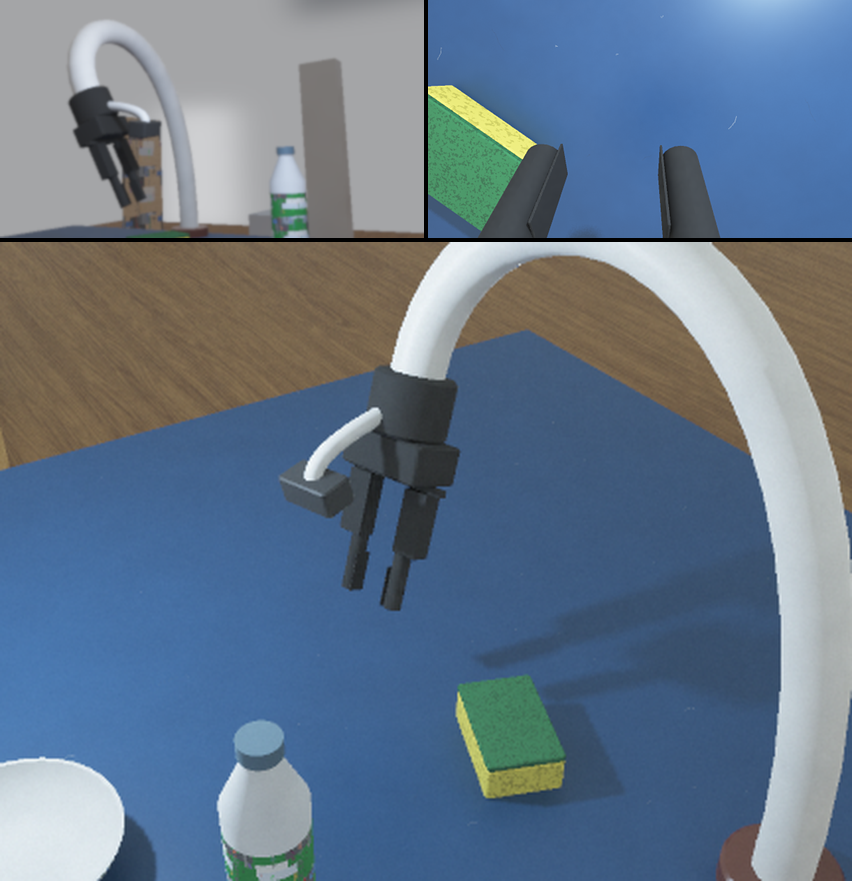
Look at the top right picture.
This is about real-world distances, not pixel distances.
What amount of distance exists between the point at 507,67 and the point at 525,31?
32 millimetres

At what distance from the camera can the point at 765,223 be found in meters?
0.211

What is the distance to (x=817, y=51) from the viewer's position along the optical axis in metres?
0.187

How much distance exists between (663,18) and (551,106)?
0.108 m

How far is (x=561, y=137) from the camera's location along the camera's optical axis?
8.58 inches

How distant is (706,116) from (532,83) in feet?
0.450

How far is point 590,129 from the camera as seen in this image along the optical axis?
0.214 metres

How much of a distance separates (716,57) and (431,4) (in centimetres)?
22.4

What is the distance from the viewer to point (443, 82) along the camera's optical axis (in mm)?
222

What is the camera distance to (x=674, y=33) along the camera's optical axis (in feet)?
0.641

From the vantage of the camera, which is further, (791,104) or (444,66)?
(444,66)

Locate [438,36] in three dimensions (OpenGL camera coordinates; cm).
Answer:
(-16.2, 6.6, -21.6)

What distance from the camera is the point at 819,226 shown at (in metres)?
0.206

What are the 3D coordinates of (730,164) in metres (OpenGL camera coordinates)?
(0.068, -0.034, -0.206)

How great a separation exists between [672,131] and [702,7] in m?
0.090

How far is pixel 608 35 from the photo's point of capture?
7.90 inches

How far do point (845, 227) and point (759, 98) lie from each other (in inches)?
4.63

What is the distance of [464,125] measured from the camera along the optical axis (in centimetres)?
18.5

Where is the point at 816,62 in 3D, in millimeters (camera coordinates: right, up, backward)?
(121, 39, -188)
